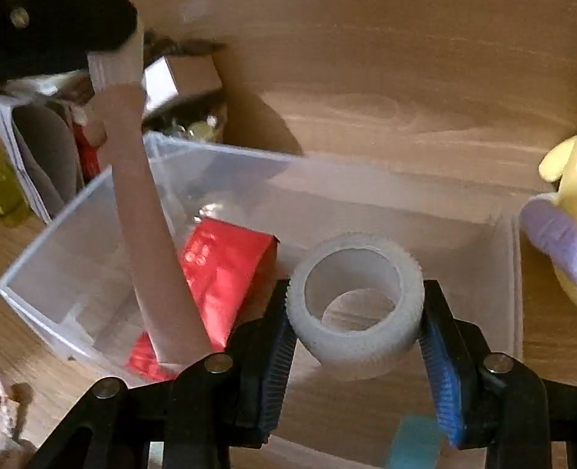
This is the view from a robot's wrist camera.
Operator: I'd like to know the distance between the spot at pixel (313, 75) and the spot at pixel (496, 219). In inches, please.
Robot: 7.6 inches
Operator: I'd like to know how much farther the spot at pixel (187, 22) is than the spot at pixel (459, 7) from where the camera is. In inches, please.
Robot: 3.7 inches
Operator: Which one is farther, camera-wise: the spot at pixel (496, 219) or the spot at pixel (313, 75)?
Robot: the spot at pixel (313, 75)
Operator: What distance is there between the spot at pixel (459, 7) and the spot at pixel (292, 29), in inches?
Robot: 5.4 inches
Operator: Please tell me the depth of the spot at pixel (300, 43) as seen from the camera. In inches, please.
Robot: 11.2 inches
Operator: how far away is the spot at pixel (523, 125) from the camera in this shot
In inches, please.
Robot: 10.0 inches
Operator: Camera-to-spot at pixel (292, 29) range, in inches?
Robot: 11.0 inches
